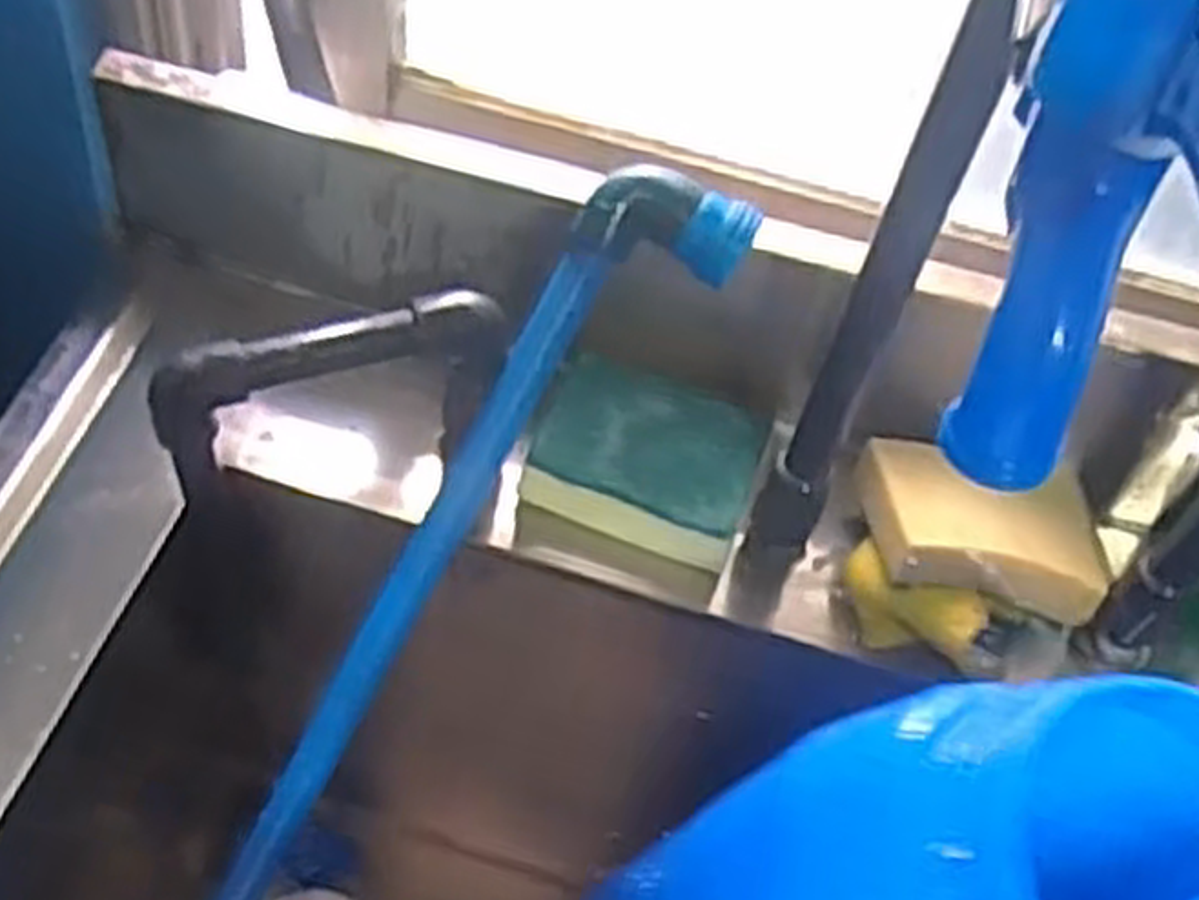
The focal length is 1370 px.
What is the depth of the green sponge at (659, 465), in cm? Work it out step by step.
Edge pixels: (535, 420), (753, 501)
True span ≈ 10.5 cm
Apparent span = √((753 − 535)² + (501 − 420)²) = 233 px
Depth = focal length × true span ÷ apparent span = 1370 × 10.5 ÷ 233 = 61.7 cm
